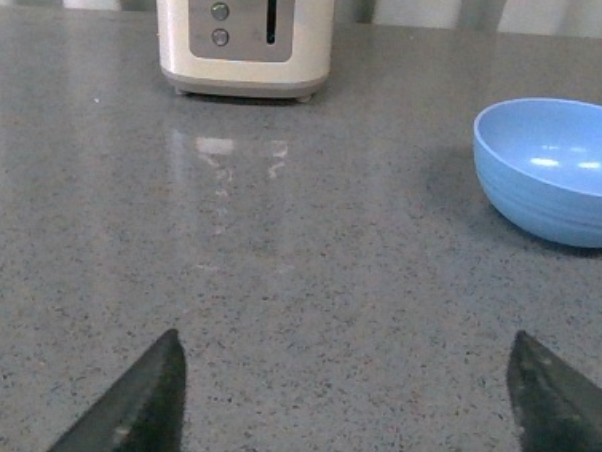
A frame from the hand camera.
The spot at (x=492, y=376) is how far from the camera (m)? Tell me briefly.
About 0.299 meters from the camera.

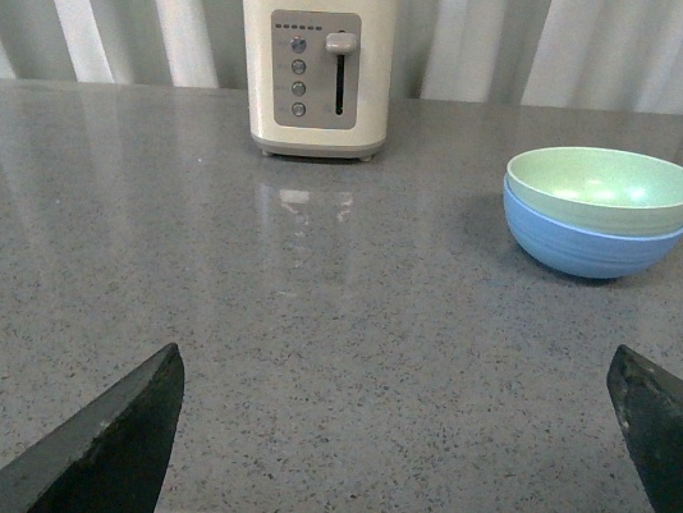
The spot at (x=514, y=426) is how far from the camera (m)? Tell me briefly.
About 0.265 meters from the camera.

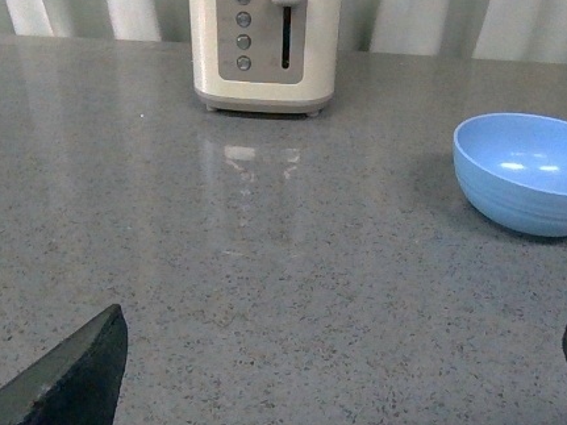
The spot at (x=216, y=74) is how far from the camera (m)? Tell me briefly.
About 0.526 meters from the camera.

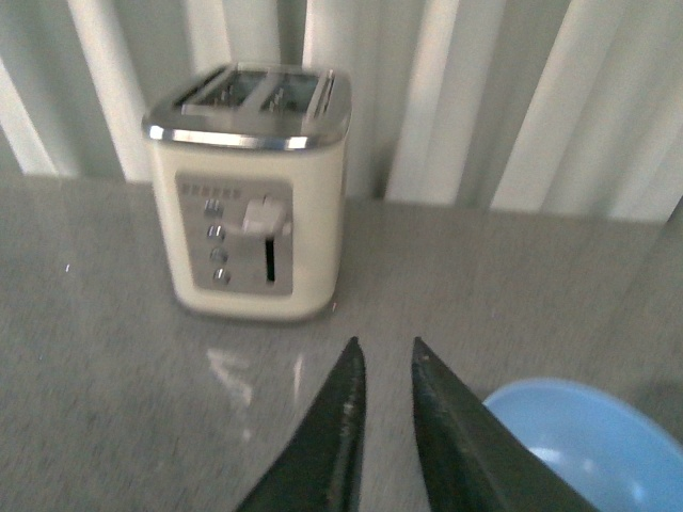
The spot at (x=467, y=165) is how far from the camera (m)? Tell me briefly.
About 0.610 meters from the camera.

